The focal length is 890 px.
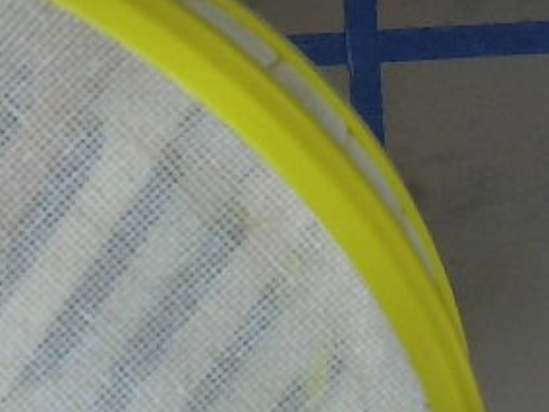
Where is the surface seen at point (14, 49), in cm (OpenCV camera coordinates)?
(-4.4, -2.7, 16.3)

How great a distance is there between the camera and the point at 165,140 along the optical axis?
0.547 feet

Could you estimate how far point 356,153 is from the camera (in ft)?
0.457

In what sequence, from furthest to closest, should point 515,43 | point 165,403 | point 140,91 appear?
1. point 515,43
2. point 165,403
3. point 140,91

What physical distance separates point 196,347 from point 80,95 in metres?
0.053

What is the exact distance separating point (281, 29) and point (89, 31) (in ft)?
0.396

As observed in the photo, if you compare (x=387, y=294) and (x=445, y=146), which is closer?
(x=387, y=294)

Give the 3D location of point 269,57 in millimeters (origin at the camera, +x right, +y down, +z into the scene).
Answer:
(-1, -23, 138)

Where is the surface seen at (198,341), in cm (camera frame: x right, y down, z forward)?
(-1.5, 2.7, 18.0)

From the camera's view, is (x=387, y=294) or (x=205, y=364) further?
(x=205, y=364)

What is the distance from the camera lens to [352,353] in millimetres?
173

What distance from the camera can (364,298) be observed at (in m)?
0.167

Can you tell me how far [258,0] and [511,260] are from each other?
0.381ft

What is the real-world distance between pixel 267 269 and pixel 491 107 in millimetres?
130

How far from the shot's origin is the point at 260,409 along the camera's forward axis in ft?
0.597

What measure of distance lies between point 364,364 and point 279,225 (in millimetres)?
32

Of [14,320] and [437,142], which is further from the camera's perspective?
[437,142]

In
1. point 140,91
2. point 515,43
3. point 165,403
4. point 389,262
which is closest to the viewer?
point 389,262

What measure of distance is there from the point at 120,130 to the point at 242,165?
2.3 centimetres

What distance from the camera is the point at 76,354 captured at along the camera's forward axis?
0.610ft

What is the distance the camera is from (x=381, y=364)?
0.171m

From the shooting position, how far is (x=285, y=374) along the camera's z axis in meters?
0.179

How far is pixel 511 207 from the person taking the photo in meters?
0.283
